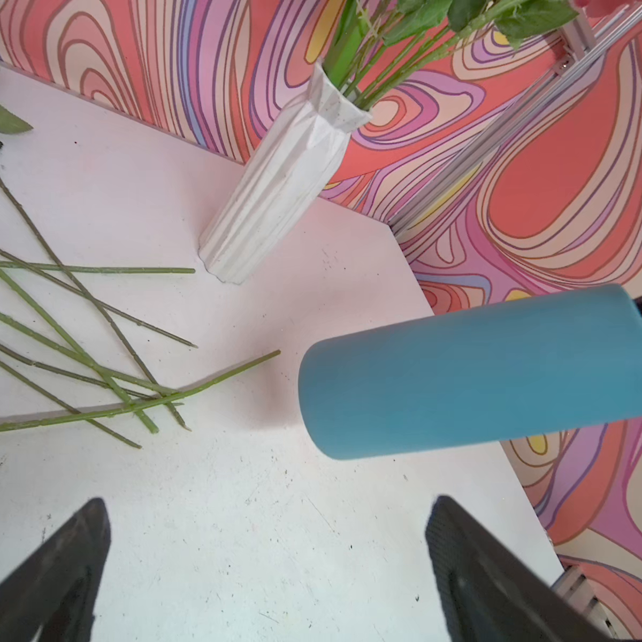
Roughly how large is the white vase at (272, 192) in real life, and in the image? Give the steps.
Actual span ~ 23.1 cm
Opposite edges: (216, 275), (340, 94)
Apparent span = sqrt((340 - 216)**2 + (275 - 94)**2) = 219 px
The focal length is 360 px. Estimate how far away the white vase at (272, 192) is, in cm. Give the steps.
Depth = focal length * actual span / apparent span = 360 * 23.1 / 219 = 38.0 cm
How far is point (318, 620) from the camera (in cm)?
31.5
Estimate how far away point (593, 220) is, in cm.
62.9
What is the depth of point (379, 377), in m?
0.263
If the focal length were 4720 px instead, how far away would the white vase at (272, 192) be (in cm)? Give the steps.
Depth = focal length * actual span / apparent span = 4720 * 23.1 / 219 = 497.9 cm
